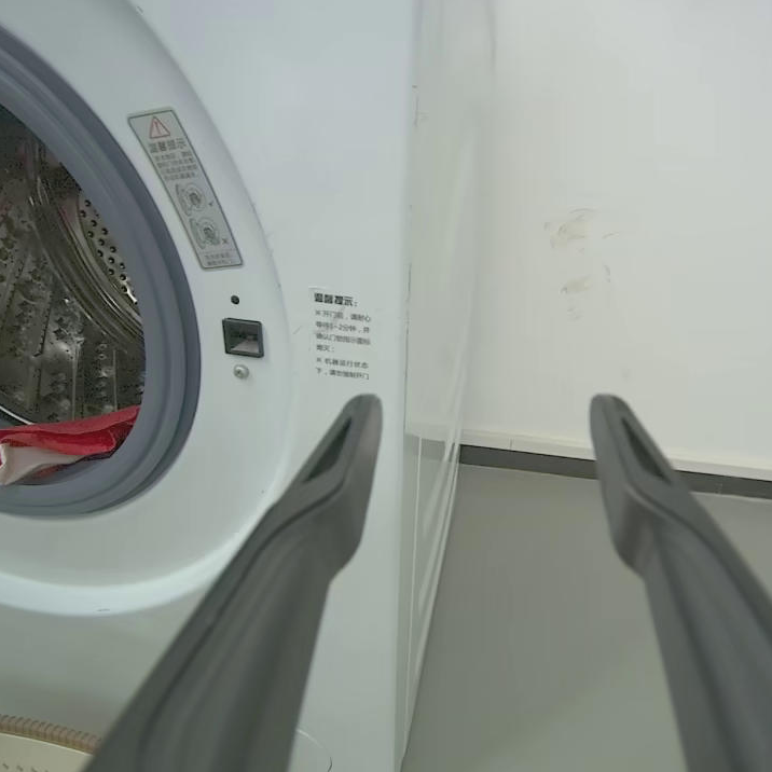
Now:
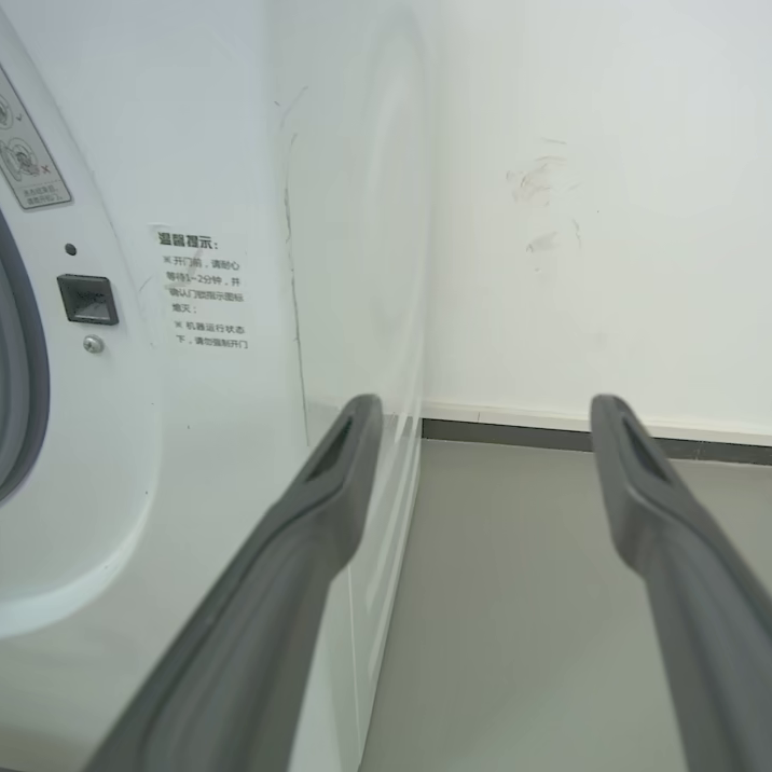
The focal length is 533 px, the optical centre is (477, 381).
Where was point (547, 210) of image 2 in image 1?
[581, 256]
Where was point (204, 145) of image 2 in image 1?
[356, 233]
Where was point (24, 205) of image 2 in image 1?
[203, 266]
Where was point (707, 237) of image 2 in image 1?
[730, 284]
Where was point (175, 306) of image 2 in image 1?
[318, 346]
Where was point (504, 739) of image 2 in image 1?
[534, 742]
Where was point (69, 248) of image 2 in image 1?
[234, 299]
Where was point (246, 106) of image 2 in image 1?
[390, 208]
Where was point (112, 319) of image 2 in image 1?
[259, 353]
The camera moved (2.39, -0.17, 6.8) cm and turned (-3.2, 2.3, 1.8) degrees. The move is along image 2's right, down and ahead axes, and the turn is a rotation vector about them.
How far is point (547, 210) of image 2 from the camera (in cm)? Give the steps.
Match in image 1: (581, 256)
Lens distortion: small
With the camera's turn undone = (581, 256) rotated by (3.2, -2.3, -1.8) degrees = (556, 222)
Shift in y = 222 - 210 = 12 px
Pixels from centre = 222 - 381 = -159 px
Depth = (focal length * move down - pixels from centre * move ahead) / shift = (533 * (-0.17) - (-159) * 6.8) / 12 = (-90.61 - (-1081.2)) / 12 = 990.59 / 12 = 82.5 cm
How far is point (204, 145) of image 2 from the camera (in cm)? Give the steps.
Match in image 1: (356, 233)
Lens distortion: small
With the camera's turn undone = (356, 233) rotated by (3.2, -2.3, -1.8) degrees = (326, 203)
Shift in x = 326 - 204 = 122 px
Pixels from centre = 326 - 477 = -151 px
Depth = (focal length * move right - pixels from centre * move ahead) / shift = (533 * 2.39 - (-151) * 6.8) / 122 = (1273.87 - (-1026.8)) / 122 = 2300.67 / 122 = 18.9 cm
